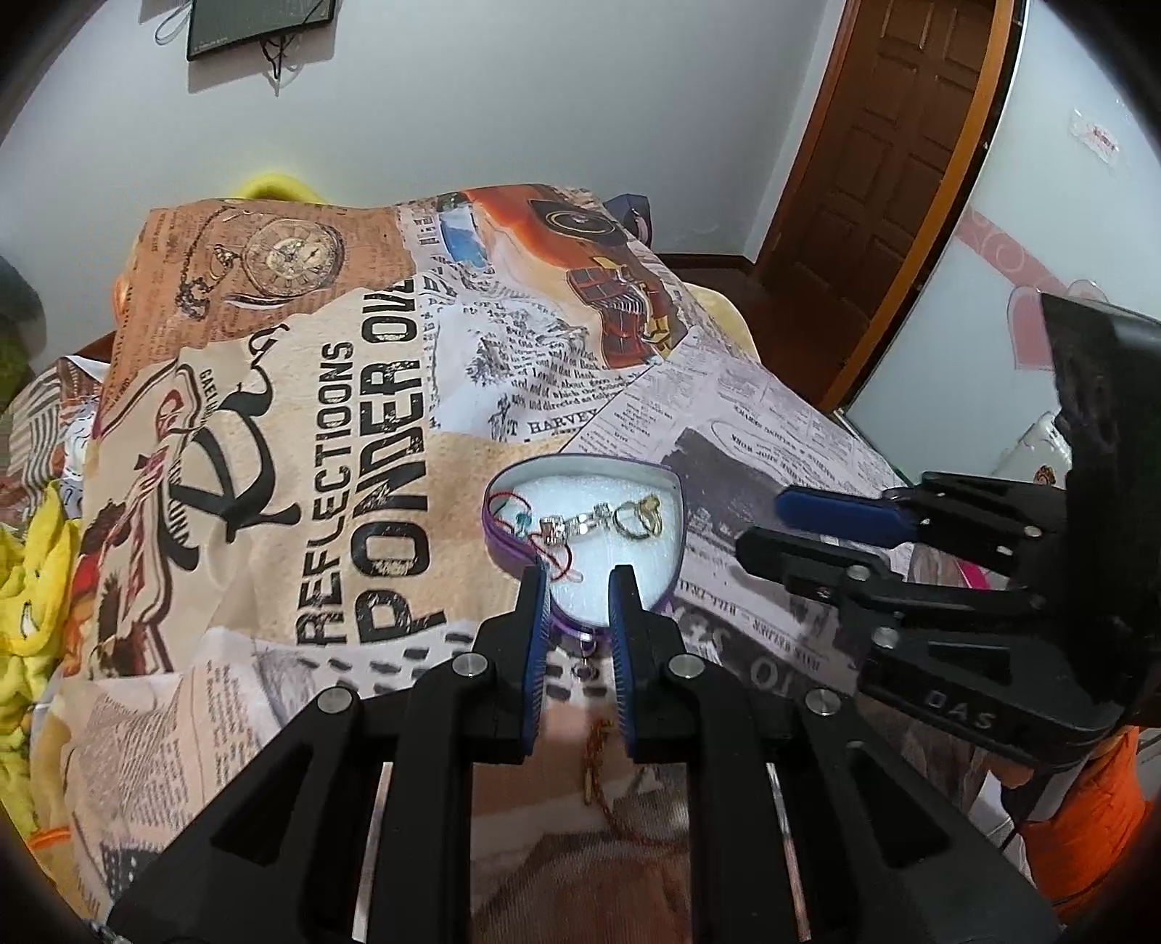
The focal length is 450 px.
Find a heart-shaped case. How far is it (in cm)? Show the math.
Position in the image: (657, 480)
Opposite edges: (490, 550), (685, 538)
Size in pixels = sqrt((685 - 490)^2 + (550 - 538)^2) = 195 px
Real size: about 9.1 cm
Distance from the camera = focal length * real size / size in pixels = 450 * 9.1 / 195 = 21.0 cm
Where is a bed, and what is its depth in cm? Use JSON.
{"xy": [762, 407], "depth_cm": 32.8}
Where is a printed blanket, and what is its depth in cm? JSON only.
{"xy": [291, 451], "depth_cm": 22.0}
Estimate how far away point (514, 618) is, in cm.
9.6
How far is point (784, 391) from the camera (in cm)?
37.6
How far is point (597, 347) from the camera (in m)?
0.359
